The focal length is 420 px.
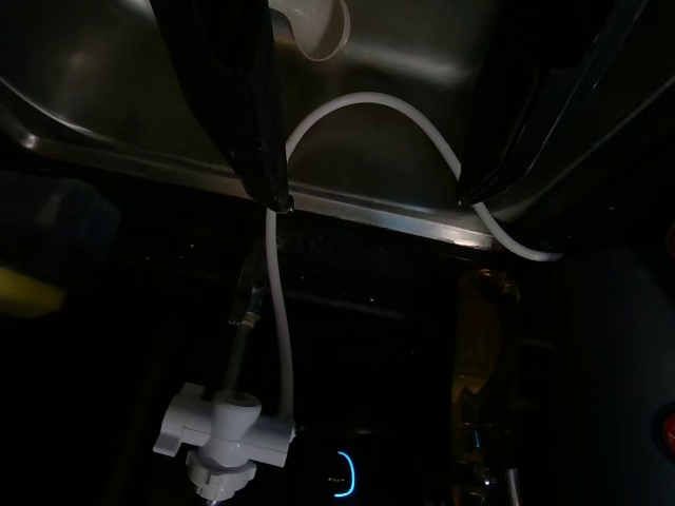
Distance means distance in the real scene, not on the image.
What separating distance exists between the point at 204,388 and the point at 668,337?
0.369 m

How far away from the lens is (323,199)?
1.486ft

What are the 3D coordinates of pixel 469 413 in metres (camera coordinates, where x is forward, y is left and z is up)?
(0.451, -0.147, -0.162)

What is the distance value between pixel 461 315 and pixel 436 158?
0.179 meters

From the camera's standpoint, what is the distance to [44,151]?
1.449 ft

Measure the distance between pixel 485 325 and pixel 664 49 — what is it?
30.8cm

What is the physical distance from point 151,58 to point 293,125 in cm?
17.4

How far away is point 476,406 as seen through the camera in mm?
457

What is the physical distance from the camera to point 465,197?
0.104 metres

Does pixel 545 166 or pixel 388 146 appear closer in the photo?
pixel 545 166

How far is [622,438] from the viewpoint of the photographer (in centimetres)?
32.0

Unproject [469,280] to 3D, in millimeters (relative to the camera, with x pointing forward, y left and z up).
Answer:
(488, -159, -20)

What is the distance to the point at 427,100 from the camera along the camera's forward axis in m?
0.479

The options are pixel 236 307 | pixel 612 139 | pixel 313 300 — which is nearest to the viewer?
pixel 612 139

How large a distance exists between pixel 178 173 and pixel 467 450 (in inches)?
16.62

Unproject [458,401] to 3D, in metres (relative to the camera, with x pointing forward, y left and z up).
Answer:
(0.451, -0.135, -0.148)

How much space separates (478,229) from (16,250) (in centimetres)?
47.6

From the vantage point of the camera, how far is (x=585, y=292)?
375mm

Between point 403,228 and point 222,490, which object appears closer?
point 222,490

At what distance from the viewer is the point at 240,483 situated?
271 mm

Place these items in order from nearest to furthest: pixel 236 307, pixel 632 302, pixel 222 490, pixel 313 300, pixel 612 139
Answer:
1. pixel 222 490
2. pixel 612 139
3. pixel 632 302
4. pixel 236 307
5. pixel 313 300

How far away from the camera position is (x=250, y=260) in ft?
1.419

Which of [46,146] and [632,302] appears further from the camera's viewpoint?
[46,146]
